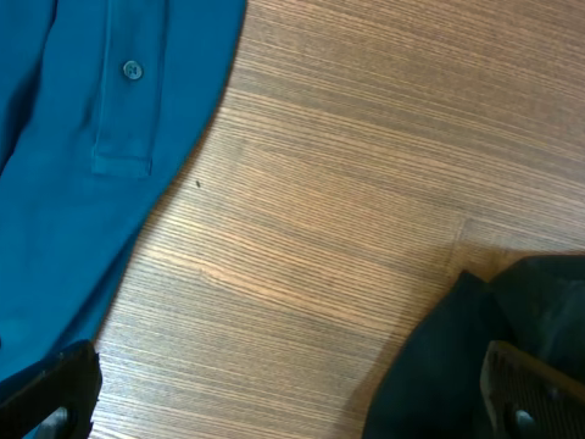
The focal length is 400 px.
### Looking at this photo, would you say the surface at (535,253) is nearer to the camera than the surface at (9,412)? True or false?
False

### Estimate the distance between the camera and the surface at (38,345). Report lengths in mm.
244 mm

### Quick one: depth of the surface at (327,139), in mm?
271 mm

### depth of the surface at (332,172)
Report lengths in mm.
272 mm

